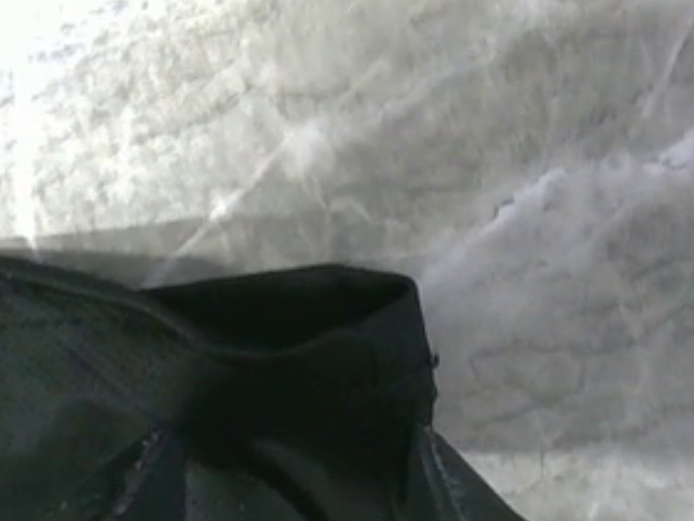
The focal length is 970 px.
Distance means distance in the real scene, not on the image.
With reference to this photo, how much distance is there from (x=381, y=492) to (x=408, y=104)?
63 mm

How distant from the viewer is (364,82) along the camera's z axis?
135 millimetres

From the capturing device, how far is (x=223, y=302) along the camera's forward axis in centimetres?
14.9

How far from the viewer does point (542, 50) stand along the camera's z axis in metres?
0.131

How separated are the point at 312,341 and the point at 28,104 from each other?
0.177 feet

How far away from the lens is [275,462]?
6.21 inches

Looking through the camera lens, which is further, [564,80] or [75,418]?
[75,418]

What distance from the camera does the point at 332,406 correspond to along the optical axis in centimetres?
15.0

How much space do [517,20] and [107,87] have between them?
0.057m

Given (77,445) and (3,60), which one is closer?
(3,60)

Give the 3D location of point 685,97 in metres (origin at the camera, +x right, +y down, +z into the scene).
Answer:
(0.045, -0.021, 0.131)

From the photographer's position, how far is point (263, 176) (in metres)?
0.141

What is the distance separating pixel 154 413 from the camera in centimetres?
15.7

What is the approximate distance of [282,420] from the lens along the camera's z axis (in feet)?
0.502

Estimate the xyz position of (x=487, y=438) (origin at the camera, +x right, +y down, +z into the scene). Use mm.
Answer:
(22, 28, 152)

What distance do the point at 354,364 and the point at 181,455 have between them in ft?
0.097

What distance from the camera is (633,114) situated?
0.434ft

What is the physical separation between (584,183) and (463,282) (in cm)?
2.2

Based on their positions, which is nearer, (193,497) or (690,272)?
(690,272)

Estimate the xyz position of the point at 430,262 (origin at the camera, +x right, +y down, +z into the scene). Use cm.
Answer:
(1.2, 0.1, 14.3)

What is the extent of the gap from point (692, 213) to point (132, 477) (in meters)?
0.083
